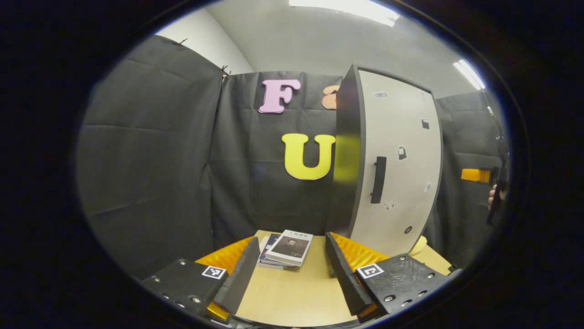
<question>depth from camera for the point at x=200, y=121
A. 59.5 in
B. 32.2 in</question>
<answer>B.</answer>
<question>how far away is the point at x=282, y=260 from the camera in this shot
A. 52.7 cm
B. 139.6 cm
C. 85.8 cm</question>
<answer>A.</answer>
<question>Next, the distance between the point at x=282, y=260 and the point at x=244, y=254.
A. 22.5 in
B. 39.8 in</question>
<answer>A.</answer>
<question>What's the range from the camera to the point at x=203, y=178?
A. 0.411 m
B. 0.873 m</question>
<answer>B.</answer>
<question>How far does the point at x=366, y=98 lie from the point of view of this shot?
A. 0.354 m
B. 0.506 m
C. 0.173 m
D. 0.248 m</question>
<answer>A.</answer>
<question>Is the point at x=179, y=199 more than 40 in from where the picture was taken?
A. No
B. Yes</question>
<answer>A.</answer>
